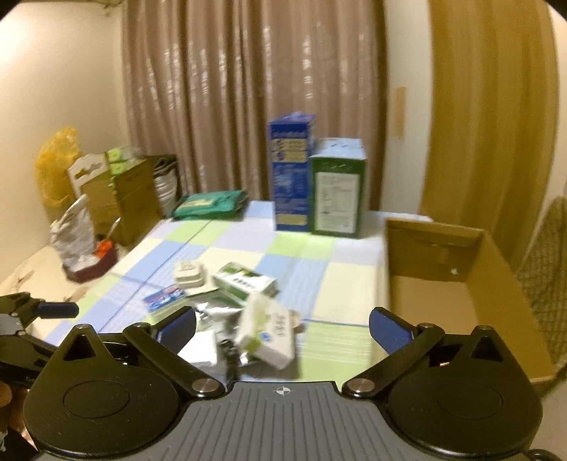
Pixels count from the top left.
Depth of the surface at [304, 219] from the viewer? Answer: approximately 65.1 centimeters
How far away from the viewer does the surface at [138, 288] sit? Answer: approximately 50.0 centimeters
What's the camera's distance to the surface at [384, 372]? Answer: approximately 6.1 centimeters
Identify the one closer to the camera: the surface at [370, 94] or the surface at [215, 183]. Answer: the surface at [370, 94]
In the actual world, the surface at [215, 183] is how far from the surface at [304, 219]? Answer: approximately 126.8 centimeters
